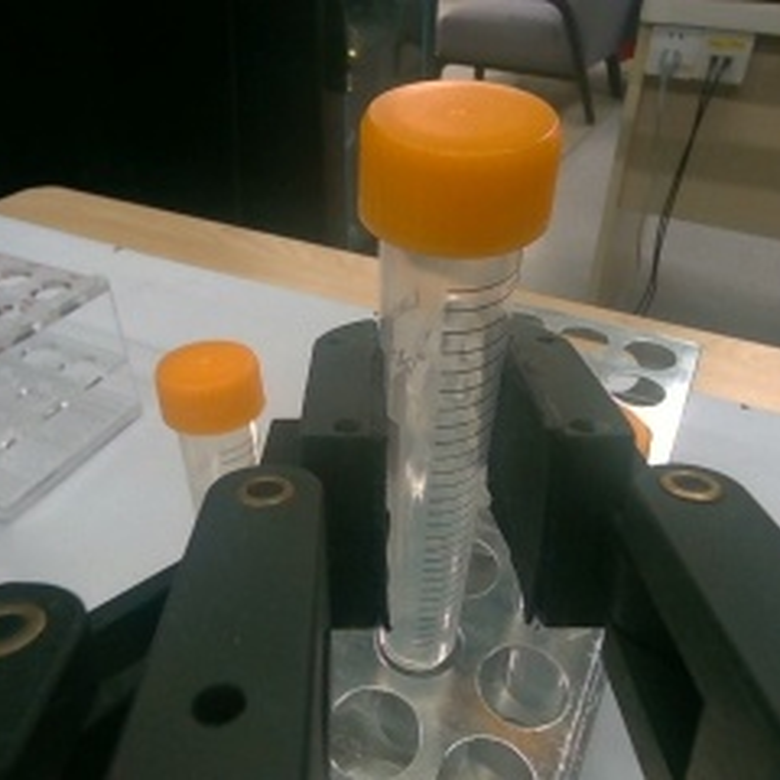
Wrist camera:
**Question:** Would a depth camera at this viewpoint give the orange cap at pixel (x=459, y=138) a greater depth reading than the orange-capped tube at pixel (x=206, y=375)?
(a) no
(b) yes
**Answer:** a

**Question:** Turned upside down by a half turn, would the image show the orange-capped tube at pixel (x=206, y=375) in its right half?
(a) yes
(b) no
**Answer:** a

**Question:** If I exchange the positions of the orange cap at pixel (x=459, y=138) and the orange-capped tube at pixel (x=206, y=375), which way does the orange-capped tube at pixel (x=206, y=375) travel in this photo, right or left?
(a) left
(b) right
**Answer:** b

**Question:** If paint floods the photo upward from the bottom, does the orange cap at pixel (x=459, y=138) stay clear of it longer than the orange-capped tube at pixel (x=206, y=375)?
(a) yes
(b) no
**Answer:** a

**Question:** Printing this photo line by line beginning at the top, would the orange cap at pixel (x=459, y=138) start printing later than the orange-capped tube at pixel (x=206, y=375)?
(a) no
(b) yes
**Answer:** a

